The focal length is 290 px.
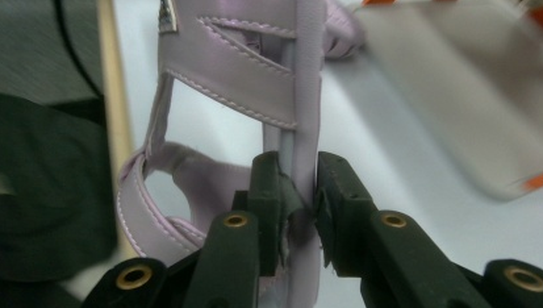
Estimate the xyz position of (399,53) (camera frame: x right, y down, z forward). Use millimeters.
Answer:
(126, -100, 283)

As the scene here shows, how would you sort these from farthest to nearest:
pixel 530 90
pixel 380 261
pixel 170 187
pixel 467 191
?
pixel 530 90, pixel 467 191, pixel 170 187, pixel 380 261

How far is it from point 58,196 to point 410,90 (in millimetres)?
345

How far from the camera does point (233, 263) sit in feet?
0.18

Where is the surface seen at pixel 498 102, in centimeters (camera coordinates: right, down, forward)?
(21.4, -4.9, 26.7)

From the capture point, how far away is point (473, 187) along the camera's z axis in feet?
0.70

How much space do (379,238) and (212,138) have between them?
159 millimetres

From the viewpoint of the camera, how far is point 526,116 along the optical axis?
26.2 centimetres

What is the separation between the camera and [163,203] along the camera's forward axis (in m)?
0.18

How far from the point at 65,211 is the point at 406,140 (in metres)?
0.32

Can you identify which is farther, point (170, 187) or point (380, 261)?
point (170, 187)

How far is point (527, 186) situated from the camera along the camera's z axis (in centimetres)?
20.8

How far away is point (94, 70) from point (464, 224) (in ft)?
3.77

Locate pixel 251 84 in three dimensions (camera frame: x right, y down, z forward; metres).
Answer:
(-0.006, -0.021, 0.088)

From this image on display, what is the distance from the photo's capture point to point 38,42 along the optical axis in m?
1.05

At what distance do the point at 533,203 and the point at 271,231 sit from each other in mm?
246

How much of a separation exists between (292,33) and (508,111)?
277mm

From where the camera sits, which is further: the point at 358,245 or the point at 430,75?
the point at 430,75

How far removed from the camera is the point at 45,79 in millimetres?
972

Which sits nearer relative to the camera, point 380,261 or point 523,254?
point 380,261

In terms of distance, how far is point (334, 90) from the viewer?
0.25 metres

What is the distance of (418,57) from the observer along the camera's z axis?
11.22 inches

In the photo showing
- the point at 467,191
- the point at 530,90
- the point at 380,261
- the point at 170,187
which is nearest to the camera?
the point at 380,261
